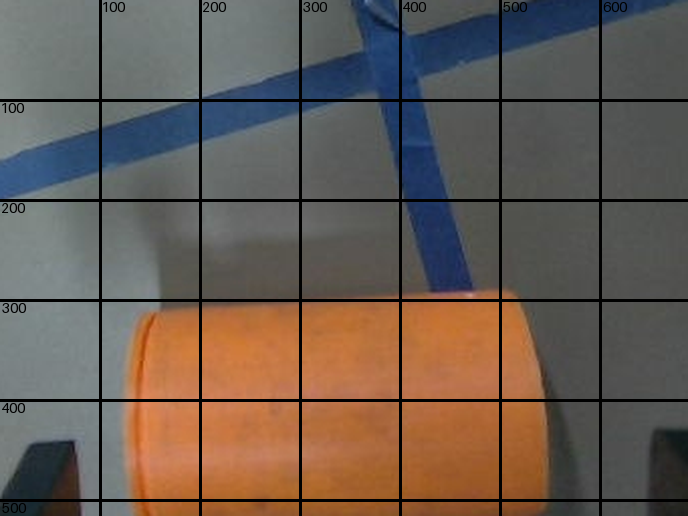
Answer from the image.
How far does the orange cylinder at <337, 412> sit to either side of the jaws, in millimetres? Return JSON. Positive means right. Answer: {"right_mm": -2}
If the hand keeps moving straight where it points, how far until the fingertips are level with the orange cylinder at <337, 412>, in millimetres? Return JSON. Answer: {"value_mm": 21}
